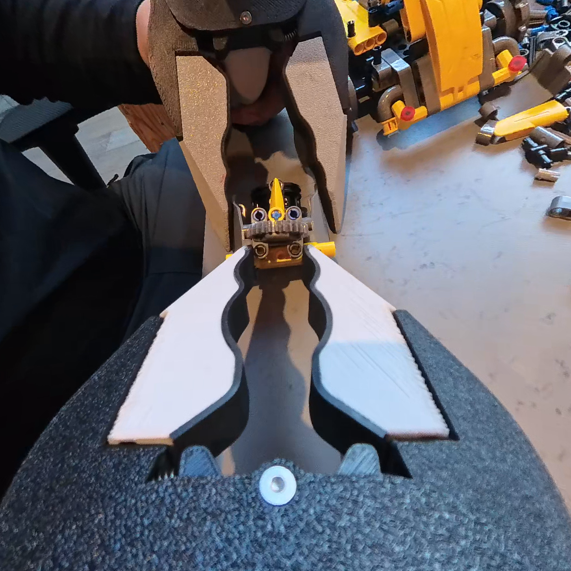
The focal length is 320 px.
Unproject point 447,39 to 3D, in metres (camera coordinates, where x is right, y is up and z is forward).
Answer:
(0.086, 0.131, 0.169)

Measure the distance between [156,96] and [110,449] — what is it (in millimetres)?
310

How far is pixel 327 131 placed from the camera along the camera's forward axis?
0.17 m

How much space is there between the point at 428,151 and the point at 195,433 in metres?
0.21

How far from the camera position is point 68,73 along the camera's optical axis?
27.4cm

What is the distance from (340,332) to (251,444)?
0.10 metres

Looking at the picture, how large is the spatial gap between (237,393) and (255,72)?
0.19 m

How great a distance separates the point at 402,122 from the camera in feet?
0.63

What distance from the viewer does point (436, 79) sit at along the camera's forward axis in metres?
0.18

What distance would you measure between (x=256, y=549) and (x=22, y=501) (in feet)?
0.13

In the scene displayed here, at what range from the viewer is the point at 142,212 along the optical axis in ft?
1.29

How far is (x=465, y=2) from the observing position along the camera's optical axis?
16.4 cm

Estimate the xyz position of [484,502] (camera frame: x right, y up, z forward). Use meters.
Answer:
(0.033, -0.037, 0.055)

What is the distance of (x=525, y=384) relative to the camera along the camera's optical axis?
0.14 m

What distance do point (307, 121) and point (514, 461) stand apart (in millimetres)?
169

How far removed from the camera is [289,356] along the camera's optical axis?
0.17 meters

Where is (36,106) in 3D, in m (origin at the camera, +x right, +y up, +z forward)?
(-0.345, 0.246, 0.428)

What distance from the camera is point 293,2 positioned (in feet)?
0.52
